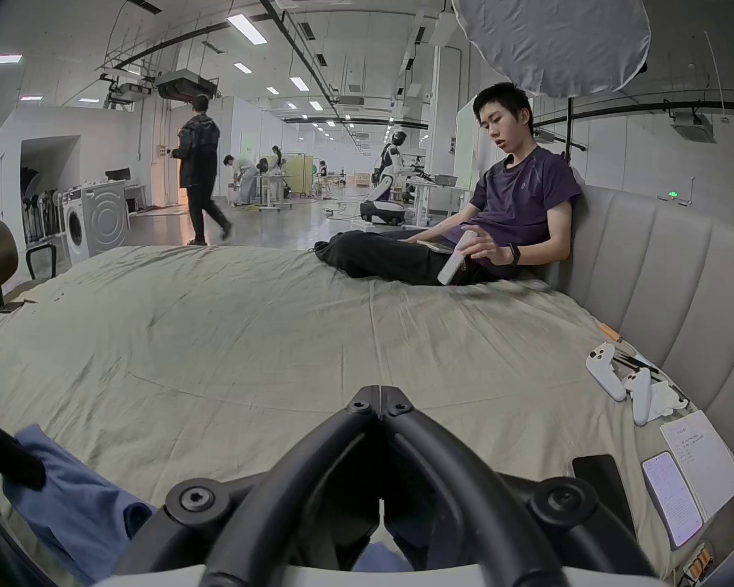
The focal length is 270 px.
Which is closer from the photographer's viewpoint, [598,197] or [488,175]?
[598,197]

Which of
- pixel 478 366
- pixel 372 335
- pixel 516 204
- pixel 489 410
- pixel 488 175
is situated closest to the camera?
pixel 489 410

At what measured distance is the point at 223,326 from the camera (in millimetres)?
495

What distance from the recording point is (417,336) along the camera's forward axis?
1.675 ft

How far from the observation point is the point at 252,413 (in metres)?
0.317

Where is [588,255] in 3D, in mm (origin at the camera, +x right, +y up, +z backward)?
(641, 99, -593)

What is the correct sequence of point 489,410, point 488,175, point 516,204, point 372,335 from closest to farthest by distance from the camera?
point 489,410
point 372,335
point 516,204
point 488,175

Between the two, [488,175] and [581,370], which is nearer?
[581,370]

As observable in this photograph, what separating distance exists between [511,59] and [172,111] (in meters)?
7.926

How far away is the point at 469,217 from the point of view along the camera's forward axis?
94.4 cm

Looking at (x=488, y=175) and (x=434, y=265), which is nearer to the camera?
(x=434, y=265)

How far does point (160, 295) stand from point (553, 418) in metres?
0.893

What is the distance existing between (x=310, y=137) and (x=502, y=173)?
20.815ft

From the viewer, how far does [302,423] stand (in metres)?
0.314

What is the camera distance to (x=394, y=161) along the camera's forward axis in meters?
3.888

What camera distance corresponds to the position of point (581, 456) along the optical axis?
0.235 meters

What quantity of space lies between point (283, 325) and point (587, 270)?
81.9 centimetres

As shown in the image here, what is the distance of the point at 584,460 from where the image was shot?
0.729ft

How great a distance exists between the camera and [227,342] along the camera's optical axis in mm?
451

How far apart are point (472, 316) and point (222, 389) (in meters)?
0.521

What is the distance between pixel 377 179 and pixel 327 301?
410.6cm

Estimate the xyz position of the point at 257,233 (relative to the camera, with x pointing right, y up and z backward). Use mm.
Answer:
(-1577, 840, -3552)

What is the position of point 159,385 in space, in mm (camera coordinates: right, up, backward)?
(-325, -149, -321)
